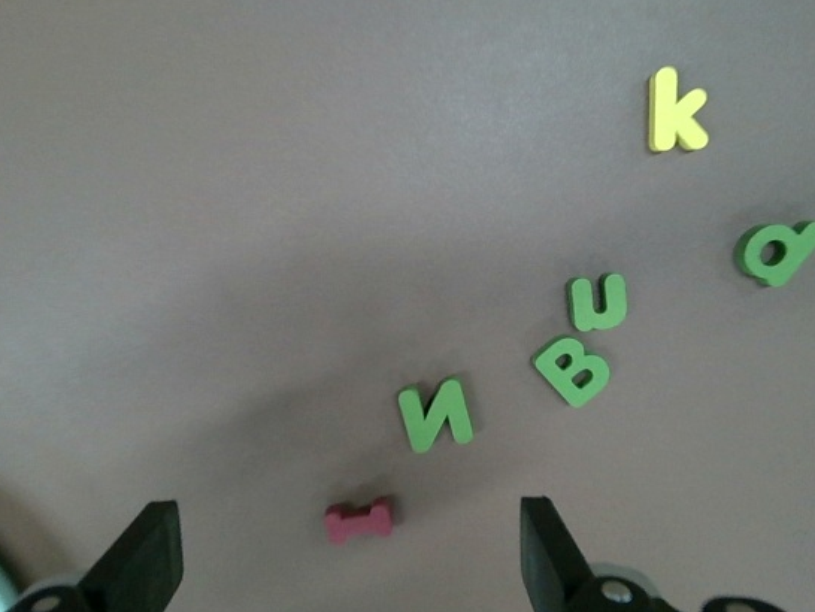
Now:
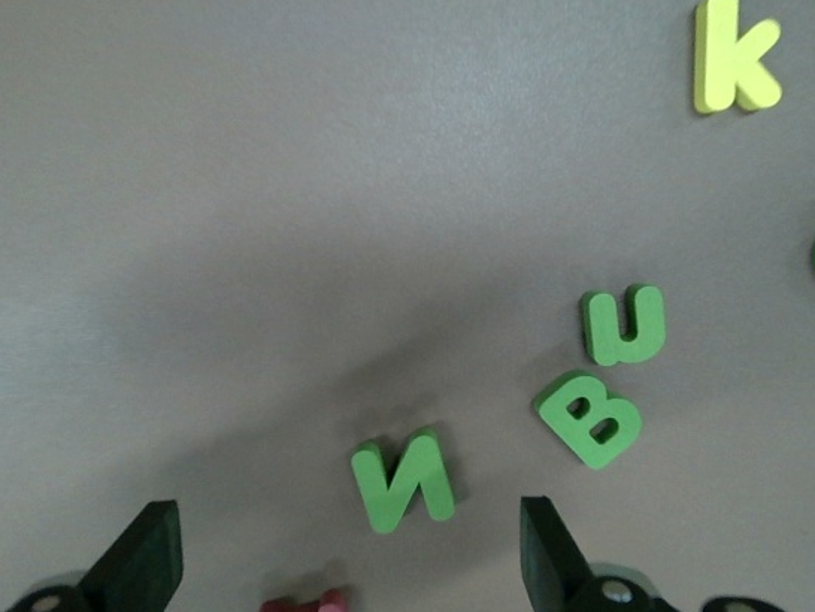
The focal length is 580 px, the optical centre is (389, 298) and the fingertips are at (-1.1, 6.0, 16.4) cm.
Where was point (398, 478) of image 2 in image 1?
[431, 412]
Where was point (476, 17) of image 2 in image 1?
[494, 82]
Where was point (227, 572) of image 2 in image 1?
[302, 482]
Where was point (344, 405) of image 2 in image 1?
[390, 359]
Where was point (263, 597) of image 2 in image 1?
[328, 502]
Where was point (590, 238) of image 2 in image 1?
[573, 239]
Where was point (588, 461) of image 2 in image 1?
[571, 401]
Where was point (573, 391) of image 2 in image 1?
[560, 349]
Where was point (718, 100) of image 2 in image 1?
[664, 143]
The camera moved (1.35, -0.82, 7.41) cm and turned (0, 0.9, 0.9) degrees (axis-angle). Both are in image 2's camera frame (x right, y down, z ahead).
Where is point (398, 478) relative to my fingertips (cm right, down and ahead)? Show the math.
In image 1: (431, 412)
Lens distortion: small
Corrected for the turn = (431, 412) rotated by (0, -0.9, -0.9) degrees = (424, 411)
Disparity in y = 411 - 478 = -67 px
Pixels from centre = 411 - 298 = 113 px
Depth = (focal length · move down - pixels from centre · move ahead) / disparity = (580 · (-0.82) - 113 · 7.41) / (-67) = (-475.6 - 837.33) / (-67) = -1312.93 / (-67) = 19.6 cm
Right of the camera = (x - centre x) · depth / focal length = (398 - 389) · 19.6 / 580 = 0.3 cm
Down from the camera = (y - centre y) · depth / focal length = (478 - 298) · 19.6 / 580 = 6.1 cm
Offset = (right, down, depth) - fingertips = (0.3, 6.1, 19.6) - (-1.1, 6.0, 16.4) = (1.4, 0.1, 3.2) cm
If I closed now, would that point be between the fingertips? no
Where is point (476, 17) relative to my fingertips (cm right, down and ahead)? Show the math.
In image 1: (494, 82)
Lens distortion: small
Corrected for the turn = (494, 82) rotated by (0, -0.9, -0.9) degrees = (481, 81)
Disparity in y = 81 - 17 = 64 px
Pixels from centre = 81 - 298 = -217 px
Depth = (focal length · move down - pixels from centre · move ahead) / disparity = (580 · (-0.82) - (-217) · 7.41) / 64 = (-475.6 - (-1607.97)) / 64 = 1132.37 / 64 = 17.7 cm
Right of the camera = (x - centre x) · depth / focal length = (476 - 389) · 17.7 / 580 = 2.7 cm
Down from the camera = (y - centre y) · depth / focal length = (17 - 298) · 17.7 / 580 = -8.6 cm
Offset = (right, down, depth) - fingertips = (2.7, -8.6, 17.7) - (-1.1, 6.0, 16.4) = (3.8, -14.6, 1.3) cm
If I closed now, would that point be between the fingertips? no
